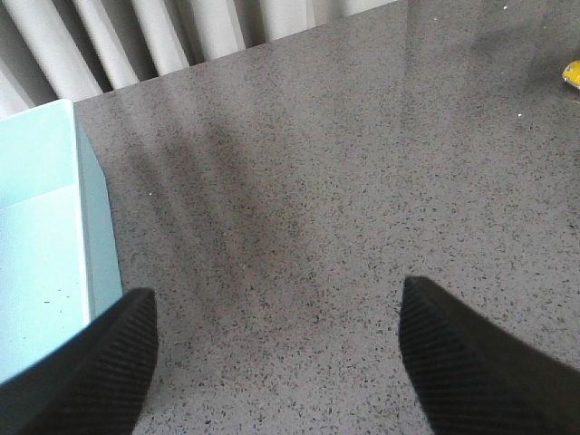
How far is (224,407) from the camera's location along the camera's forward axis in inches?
12.67

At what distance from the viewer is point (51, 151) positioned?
0.49 meters

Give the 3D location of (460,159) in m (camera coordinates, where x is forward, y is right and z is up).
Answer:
(0.459, 0.175, 0.038)

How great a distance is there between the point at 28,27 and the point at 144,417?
0.54 m

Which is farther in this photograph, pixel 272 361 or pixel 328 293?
pixel 328 293

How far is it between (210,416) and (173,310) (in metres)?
0.10

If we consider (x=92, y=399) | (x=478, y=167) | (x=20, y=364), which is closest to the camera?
(x=92, y=399)

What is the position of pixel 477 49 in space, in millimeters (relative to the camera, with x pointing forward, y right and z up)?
(601, 250, 198)

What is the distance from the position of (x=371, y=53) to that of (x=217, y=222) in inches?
13.63

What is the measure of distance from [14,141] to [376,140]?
387mm

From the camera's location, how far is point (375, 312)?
0.35m

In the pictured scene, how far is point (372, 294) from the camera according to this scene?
0.37m

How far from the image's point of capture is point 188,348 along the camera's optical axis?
0.36 m

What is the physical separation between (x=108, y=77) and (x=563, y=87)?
62.7 cm

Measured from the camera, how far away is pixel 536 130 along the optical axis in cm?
47.6

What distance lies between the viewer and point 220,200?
1.546ft

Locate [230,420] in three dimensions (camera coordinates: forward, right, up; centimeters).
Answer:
(31.5, -4.2, -15.7)

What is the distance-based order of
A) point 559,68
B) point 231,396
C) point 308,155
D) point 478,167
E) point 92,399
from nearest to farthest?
point 92,399 < point 231,396 < point 478,167 < point 308,155 < point 559,68

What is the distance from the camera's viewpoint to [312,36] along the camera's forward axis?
694 millimetres

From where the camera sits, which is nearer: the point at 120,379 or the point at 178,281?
the point at 120,379

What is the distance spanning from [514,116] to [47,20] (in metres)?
0.61

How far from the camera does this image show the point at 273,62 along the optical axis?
656mm

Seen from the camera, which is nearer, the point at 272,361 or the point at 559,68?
the point at 272,361
